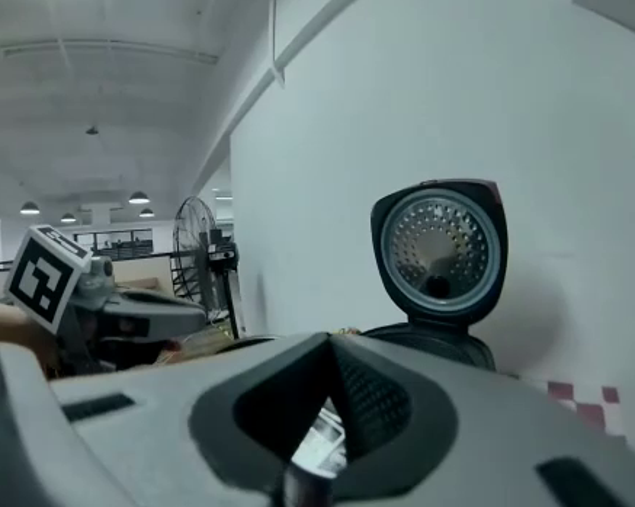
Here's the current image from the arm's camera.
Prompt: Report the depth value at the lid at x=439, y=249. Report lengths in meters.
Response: The lid at x=439, y=249 sits about 0.370 meters away.

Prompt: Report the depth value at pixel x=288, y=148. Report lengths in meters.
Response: Pixel x=288, y=148 sits about 1.046 meters away.

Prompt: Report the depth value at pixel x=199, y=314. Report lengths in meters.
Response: Pixel x=199, y=314 sits about 0.207 meters away.

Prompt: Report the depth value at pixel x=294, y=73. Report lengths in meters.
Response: Pixel x=294, y=73 sits about 0.935 meters away.

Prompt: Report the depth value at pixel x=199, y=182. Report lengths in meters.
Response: Pixel x=199, y=182 sits about 3.429 meters away.

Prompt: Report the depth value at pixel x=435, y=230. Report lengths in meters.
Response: Pixel x=435, y=230 sits about 0.365 meters away.

